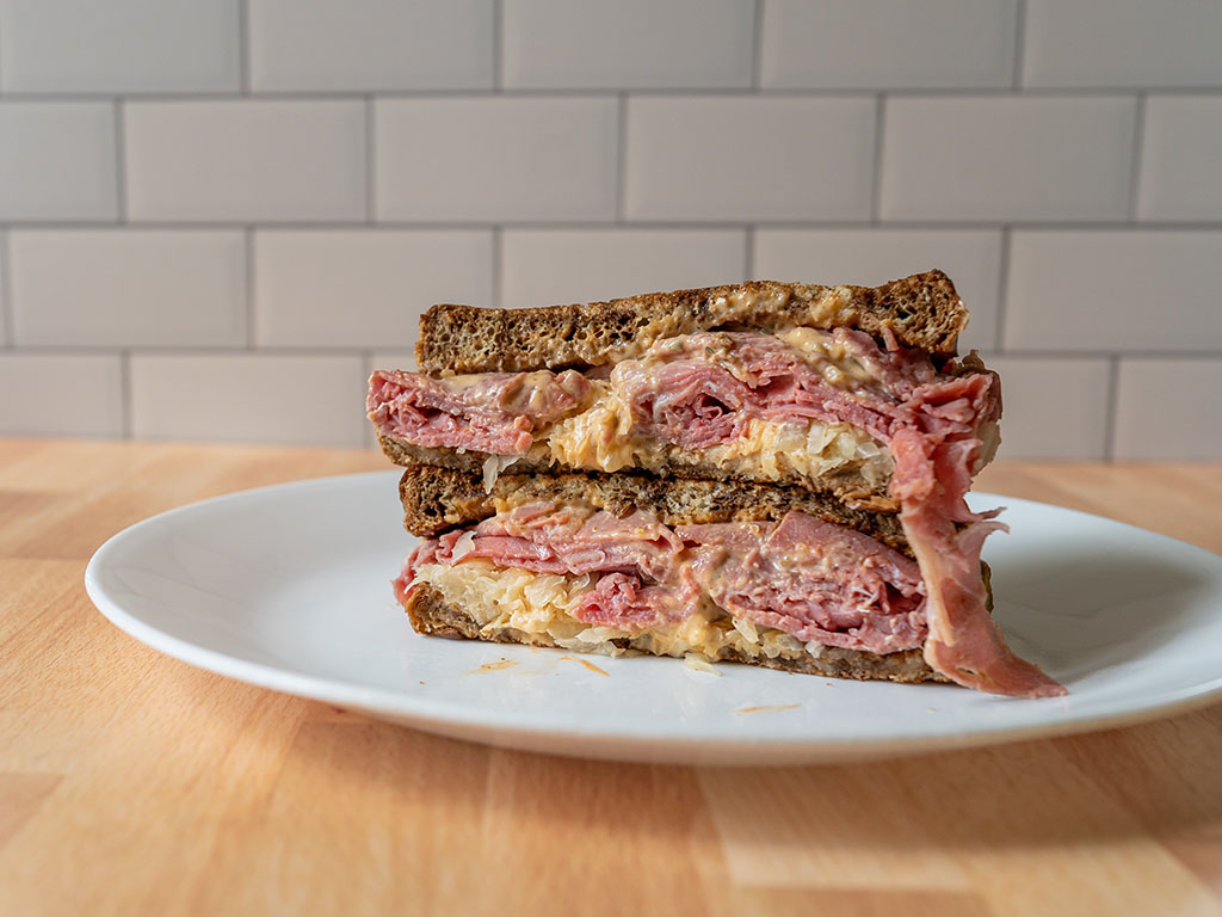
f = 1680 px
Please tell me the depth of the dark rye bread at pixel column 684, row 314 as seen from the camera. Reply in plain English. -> 0.363 m.
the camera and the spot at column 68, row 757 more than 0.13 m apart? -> yes
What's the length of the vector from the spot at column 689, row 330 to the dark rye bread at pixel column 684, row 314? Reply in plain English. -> About 0.003 m apart.
